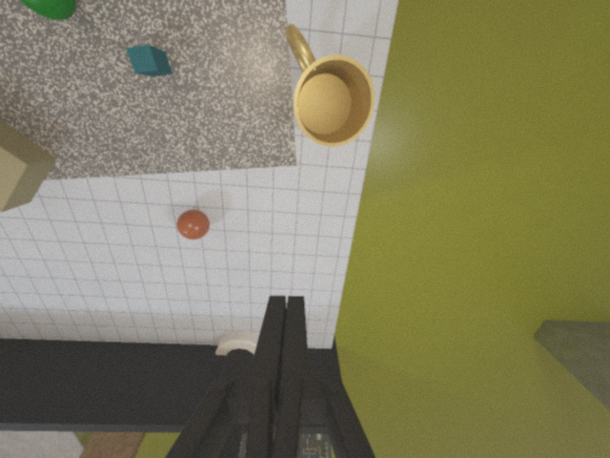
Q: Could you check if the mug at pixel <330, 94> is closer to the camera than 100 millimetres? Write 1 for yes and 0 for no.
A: 0
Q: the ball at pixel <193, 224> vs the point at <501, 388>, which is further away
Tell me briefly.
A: The point at <501, 388> is further.
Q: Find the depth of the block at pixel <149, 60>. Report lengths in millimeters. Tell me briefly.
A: Depth: 225 millimetres.
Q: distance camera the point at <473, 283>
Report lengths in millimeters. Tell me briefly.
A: Its depth is about 1323 millimetres.
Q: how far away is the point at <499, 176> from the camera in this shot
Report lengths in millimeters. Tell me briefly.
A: It's roughly 1054 millimetres from the lens.
